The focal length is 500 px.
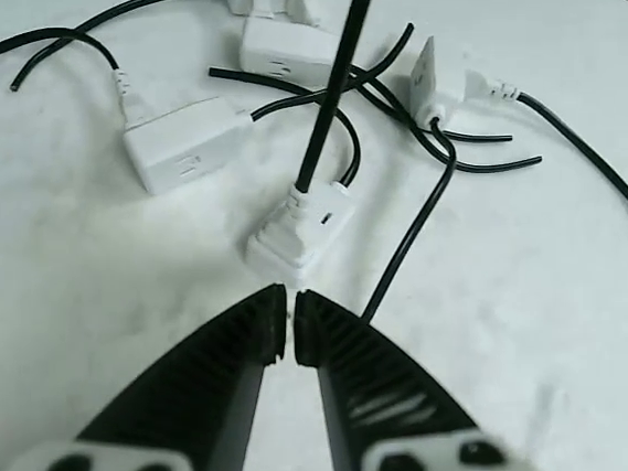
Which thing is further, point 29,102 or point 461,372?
point 29,102

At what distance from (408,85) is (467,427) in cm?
25.0

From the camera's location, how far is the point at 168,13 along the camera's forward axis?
0.297 metres

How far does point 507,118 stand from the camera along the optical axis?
11.85 inches

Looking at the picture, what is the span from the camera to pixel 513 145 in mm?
291

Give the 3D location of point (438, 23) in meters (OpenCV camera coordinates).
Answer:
(0.084, -0.143, 0.335)

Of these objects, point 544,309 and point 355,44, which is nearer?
point 355,44

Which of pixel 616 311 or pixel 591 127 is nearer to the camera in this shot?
pixel 616 311

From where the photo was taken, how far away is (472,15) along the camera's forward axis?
13.62 inches

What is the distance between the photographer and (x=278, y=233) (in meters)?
0.208

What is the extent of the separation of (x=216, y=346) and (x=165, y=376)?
0.014 metres

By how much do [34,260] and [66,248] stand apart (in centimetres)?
1.3

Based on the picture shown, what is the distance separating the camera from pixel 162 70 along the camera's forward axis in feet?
0.903

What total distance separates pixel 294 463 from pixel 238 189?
126 mm

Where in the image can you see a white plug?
(300,228)

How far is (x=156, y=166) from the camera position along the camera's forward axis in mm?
218

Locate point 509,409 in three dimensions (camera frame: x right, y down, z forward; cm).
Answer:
(8.3, 7.4, 21.1)

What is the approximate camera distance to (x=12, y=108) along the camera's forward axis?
24.8 cm
